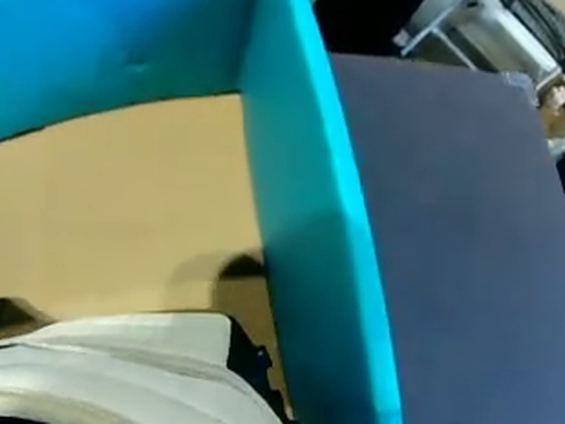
the point at (311, 108) distance from lens: 13 cm
closest to lens, the point at (61, 64) or the point at (562, 46): the point at (61, 64)
closer to viewer the point at (99, 121) vs the point at (81, 10): the point at (81, 10)
the point at (119, 216) camera depth: 24 cm
sensor-to-point at (423, 413) distance: 24 cm
